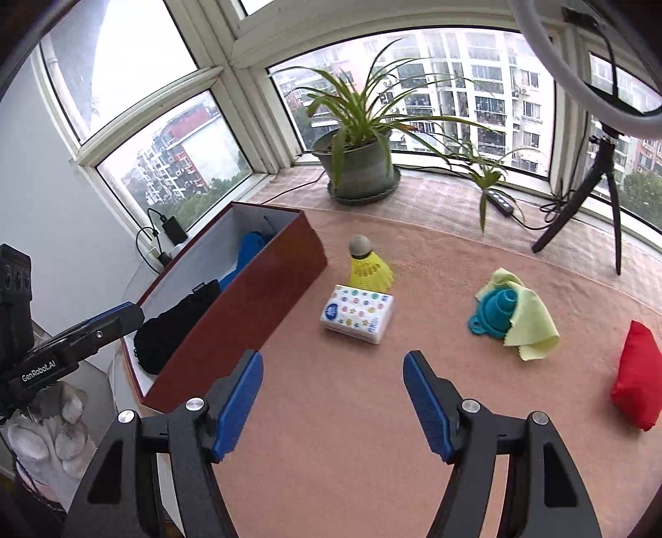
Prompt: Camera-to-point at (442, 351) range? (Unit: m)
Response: Maybe 0.252 m.

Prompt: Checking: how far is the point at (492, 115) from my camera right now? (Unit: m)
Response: Roughly 0.313 m.

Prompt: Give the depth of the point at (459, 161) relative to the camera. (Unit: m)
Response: Looks like 0.424 m.

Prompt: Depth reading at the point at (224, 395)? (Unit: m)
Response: The camera is 0.075 m from the point at (224, 395).

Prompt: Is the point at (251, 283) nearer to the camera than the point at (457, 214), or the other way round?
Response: The point at (251, 283) is closest.

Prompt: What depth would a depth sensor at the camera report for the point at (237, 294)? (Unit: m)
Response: I'd say 0.272 m.

